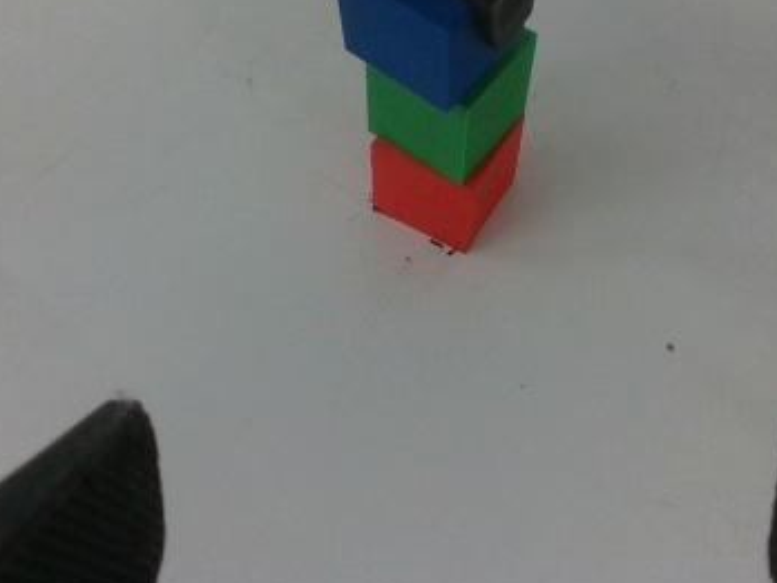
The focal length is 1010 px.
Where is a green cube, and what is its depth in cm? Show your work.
Position in the image: (449, 137)
Opposite edges: (375, 134), (525, 98)
Size in the image = sqrt((525 - 375)^2 + (134 - 98)^2) = 154 px
Real size ≈ 6.5 cm
Distance from the camera = focal length * real size / size in the image = 1010 * 6.5 / 154 = 42.6 cm
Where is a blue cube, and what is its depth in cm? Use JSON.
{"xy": [409, 34], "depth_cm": 34.3}
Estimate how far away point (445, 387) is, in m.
0.432
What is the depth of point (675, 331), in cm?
44.7
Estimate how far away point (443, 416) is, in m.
0.424
